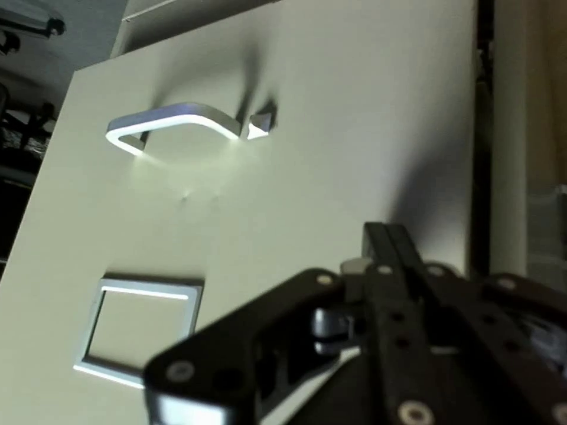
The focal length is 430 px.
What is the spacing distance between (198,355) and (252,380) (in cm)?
1.3

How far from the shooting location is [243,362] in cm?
9.0

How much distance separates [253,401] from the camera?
0.289 ft

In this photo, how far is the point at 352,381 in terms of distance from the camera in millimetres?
86

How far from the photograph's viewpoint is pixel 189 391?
0.082m

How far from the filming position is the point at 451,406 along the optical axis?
7.5 cm

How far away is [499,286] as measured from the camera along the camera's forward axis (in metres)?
0.117

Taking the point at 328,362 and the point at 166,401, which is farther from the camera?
the point at 328,362

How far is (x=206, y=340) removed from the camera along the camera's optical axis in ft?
0.313

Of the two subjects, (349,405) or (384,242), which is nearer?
(349,405)

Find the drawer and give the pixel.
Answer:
(283,201)

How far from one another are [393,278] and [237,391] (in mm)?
55

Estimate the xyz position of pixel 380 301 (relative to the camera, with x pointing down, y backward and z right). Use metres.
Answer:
(0.021, -0.103, 0.023)

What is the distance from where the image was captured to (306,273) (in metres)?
0.121

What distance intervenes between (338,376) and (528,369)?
36mm

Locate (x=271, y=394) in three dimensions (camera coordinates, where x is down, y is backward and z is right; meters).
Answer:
(0.043, -0.101, -0.003)

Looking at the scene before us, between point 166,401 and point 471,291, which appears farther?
point 471,291

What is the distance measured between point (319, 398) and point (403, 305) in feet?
0.102
